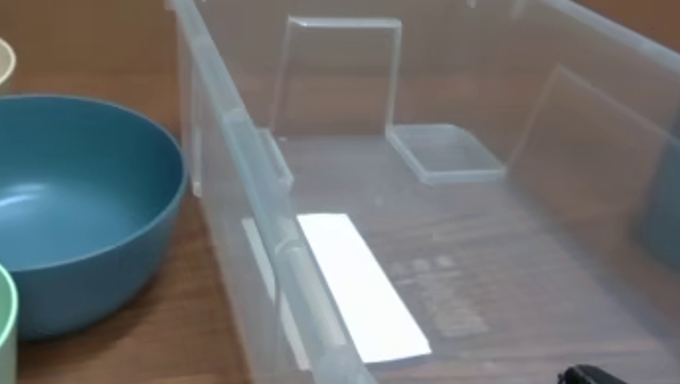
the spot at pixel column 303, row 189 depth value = 0.450 metres
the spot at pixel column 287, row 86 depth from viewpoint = 0.491 metres
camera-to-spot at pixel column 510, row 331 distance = 0.371 metres
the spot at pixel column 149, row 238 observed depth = 0.293 metres
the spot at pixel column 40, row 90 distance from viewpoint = 0.528 metres
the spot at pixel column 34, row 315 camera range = 0.271 metres
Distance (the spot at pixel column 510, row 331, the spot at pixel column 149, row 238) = 0.204 metres
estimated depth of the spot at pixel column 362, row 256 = 0.399 metres
